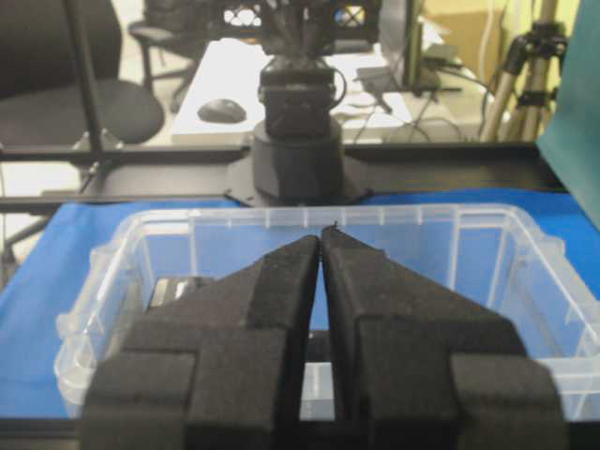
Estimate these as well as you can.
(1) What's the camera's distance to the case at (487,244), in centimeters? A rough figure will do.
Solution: ~50 cm
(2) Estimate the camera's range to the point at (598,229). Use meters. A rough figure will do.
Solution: ~0.70 m
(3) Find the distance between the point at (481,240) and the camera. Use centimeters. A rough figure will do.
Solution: ~50 cm
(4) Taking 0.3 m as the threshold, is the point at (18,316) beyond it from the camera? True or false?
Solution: true
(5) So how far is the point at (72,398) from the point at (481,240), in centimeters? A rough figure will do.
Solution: ~33 cm
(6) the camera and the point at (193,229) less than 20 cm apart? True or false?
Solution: false
